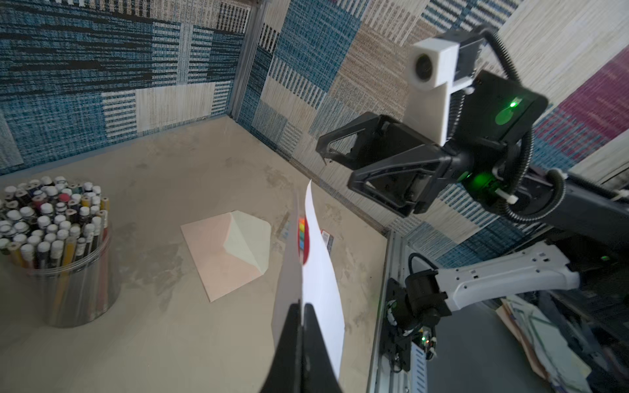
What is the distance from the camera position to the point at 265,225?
550mm

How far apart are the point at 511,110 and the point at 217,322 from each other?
1.572ft

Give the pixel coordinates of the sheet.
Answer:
[321, 272]

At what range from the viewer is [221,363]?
337 millimetres

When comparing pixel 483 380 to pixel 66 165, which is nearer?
pixel 66 165

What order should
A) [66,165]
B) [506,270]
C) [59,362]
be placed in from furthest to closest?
[66,165]
[506,270]
[59,362]

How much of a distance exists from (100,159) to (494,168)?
689mm

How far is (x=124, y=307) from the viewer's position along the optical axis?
33.1 centimetres

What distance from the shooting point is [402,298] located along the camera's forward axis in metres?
0.51

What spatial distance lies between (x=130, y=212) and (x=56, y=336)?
0.654 ft

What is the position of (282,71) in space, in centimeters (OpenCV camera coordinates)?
(-6.4, -36.3, 72.6)

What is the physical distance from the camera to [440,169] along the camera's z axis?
193mm

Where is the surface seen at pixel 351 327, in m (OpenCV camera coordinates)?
(0.106, 0.277, 0.471)

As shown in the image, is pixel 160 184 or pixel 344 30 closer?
pixel 160 184

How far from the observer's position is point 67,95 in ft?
1.35

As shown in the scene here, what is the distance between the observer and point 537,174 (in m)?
0.26

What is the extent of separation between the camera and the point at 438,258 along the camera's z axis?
0.77m

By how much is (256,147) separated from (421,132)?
605mm
